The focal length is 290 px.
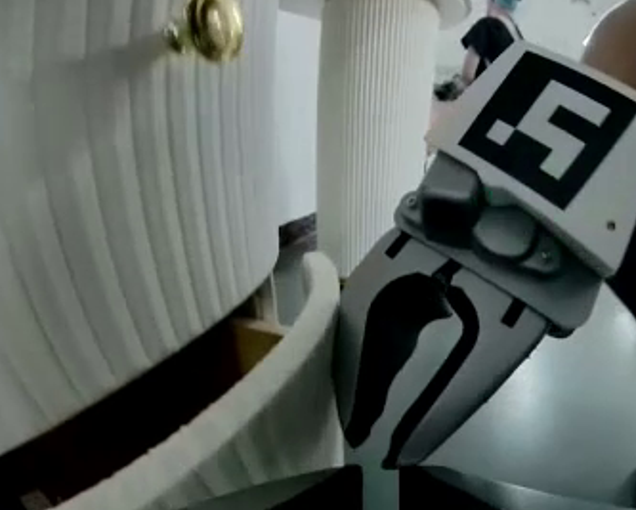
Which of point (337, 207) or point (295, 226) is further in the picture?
point (295, 226)

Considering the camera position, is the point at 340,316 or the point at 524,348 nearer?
the point at 524,348

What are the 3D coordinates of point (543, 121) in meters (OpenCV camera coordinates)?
(0.079, -0.055, 0.087)

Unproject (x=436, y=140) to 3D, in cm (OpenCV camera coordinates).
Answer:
(4.8, -5.0, 11.6)

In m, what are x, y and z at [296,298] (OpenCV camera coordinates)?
(-0.055, 0.111, 0.744)

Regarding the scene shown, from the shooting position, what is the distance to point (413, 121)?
25.24 inches

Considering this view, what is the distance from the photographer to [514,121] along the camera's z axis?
0.310 ft

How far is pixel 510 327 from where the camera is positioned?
10.3cm

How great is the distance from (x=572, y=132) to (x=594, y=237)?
0.130 ft

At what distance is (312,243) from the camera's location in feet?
3.772

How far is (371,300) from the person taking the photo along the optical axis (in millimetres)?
143

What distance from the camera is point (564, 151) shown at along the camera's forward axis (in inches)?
3.15

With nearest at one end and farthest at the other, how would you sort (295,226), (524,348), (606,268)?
(606,268)
(524,348)
(295,226)

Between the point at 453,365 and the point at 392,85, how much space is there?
654mm

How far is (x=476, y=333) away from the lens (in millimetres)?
111

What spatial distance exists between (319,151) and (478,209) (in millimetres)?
659

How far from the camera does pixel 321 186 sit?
0.730 meters

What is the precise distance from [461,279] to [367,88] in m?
0.616

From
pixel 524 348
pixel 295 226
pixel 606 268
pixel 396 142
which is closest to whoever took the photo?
pixel 606 268

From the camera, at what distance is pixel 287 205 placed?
1.130 meters

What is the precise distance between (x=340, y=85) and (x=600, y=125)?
0.648m

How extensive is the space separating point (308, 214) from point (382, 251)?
43.82 inches

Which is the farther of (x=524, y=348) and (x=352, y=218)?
(x=352, y=218)
